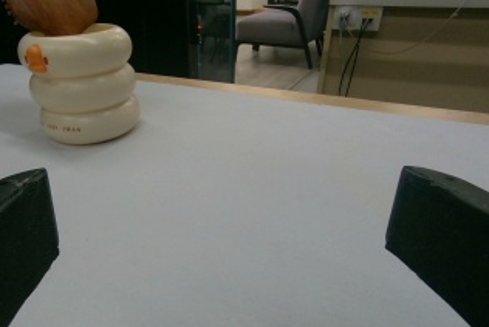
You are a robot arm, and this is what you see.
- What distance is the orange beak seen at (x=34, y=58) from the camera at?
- 281 mm
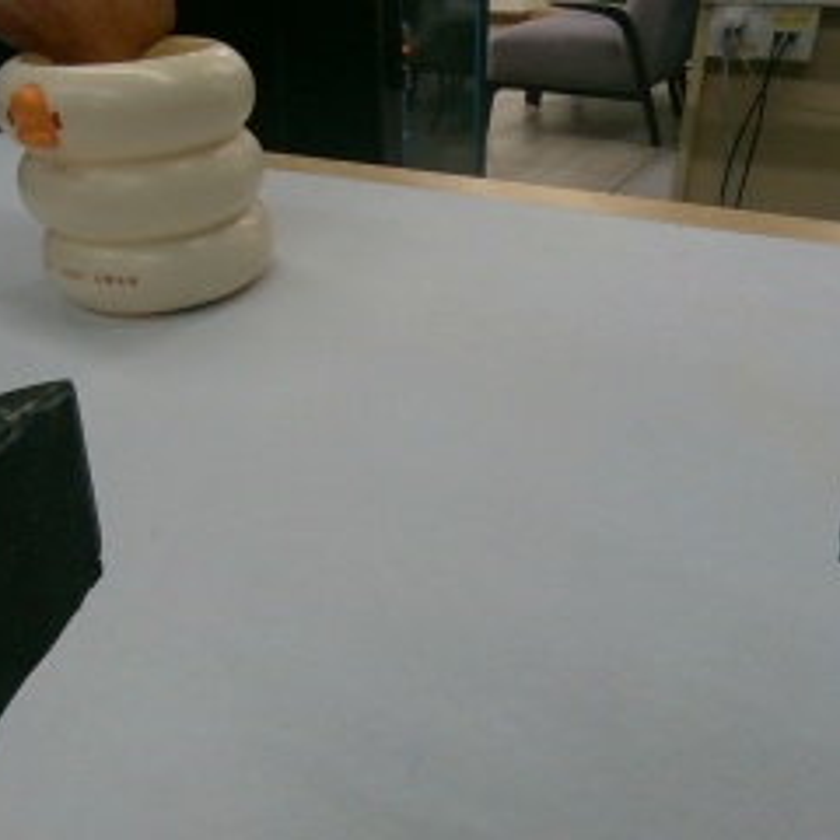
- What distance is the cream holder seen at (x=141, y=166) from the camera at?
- 294 mm
